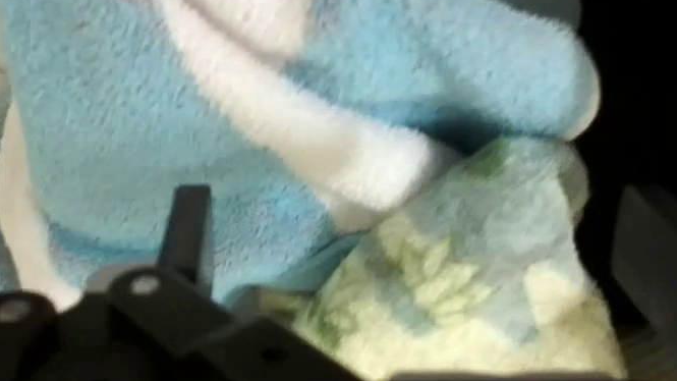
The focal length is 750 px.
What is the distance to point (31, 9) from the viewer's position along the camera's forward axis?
8.03 inches

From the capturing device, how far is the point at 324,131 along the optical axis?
8.58 inches

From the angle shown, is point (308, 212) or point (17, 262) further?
point (17, 262)

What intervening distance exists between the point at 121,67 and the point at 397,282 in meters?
0.107

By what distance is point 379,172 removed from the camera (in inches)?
9.16

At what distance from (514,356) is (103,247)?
0.468ft

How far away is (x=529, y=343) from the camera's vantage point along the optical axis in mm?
252

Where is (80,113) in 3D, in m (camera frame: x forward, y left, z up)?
(0.214, 0.076, 0.023)

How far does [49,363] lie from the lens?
4.17 inches

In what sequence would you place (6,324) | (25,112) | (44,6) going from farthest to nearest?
(25,112) → (44,6) → (6,324)

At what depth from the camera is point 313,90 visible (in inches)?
8.43

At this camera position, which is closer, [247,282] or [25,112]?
[25,112]

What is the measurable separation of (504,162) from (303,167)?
6.1 centimetres

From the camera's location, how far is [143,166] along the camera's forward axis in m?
0.226

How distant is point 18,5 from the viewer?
205 millimetres

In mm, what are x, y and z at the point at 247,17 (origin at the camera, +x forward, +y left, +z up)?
(198, 25, 47)

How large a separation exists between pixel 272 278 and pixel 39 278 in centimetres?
9.7

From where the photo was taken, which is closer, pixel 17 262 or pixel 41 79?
pixel 41 79

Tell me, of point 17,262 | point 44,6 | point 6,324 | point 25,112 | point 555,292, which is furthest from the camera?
point 17,262

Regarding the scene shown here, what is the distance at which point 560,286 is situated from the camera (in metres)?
0.250

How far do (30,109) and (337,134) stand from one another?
9.4 centimetres

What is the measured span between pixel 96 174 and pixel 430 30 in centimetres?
11.1

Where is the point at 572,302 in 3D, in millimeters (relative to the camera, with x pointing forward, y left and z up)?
(256, -77, -36)
